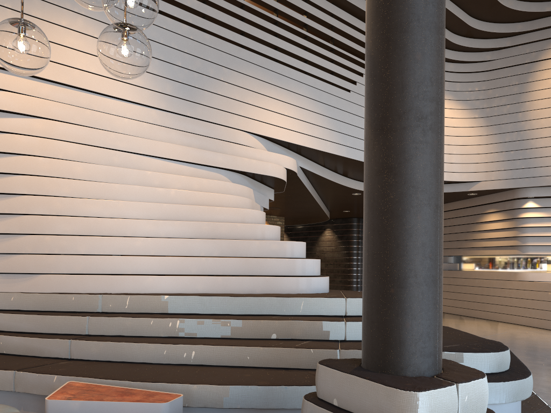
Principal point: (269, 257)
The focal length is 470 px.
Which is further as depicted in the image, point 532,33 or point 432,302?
point 532,33

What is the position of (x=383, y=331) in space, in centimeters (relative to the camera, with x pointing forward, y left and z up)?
(217, -52, -34)

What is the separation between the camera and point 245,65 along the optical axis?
6.03m

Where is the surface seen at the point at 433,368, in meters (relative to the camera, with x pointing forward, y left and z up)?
(2.15, -0.74, -0.50)

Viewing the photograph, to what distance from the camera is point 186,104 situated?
5.43 meters

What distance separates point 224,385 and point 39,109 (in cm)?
308

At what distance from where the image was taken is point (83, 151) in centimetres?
461

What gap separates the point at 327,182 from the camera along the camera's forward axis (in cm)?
869

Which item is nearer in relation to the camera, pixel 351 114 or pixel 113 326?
pixel 113 326

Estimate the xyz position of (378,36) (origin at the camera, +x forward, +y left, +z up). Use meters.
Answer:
(2.21, -0.50, 1.03)

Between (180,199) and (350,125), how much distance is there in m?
3.63

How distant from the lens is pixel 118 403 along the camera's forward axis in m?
2.83

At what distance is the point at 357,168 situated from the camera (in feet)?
27.2

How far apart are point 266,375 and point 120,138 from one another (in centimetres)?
291

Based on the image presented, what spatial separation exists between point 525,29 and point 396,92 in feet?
28.2

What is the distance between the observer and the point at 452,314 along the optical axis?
11610 mm

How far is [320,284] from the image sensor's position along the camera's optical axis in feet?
15.6

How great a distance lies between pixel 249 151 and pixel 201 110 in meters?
0.83

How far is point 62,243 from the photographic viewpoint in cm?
438

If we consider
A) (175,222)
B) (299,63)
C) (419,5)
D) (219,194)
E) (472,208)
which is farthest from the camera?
(472,208)

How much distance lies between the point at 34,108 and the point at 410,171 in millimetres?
3680

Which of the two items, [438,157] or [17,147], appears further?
[17,147]

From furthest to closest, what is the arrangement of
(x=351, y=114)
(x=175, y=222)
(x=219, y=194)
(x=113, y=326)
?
1. (x=351, y=114)
2. (x=219, y=194)
3. (x=175, y=222)
4. (x=113, y=326)
